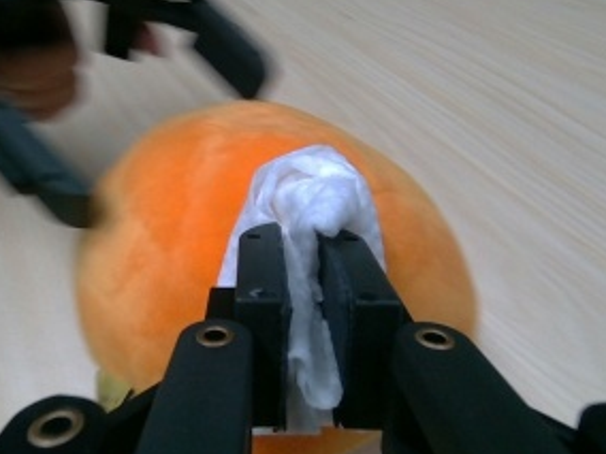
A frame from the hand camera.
The distance between the lens and the crumpled wipe @ (312, 212) is 9.3 centimeters.
Of the spot at (126, 371) and the spot at (457, 133), the camera is closer to the spot at (126, 371).
From the lens, the spot at (304, 408) is about 8.1 centimeters away.
